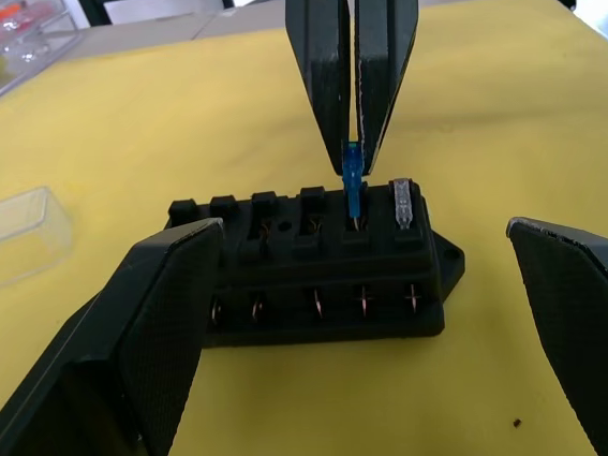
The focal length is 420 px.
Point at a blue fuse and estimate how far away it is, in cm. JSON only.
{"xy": [353, 182], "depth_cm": 11.0}
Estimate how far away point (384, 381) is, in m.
0.117
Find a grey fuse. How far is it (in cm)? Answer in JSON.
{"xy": [400, 205], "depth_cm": 12.0}
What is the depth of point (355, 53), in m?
0.104
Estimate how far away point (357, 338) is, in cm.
12.8
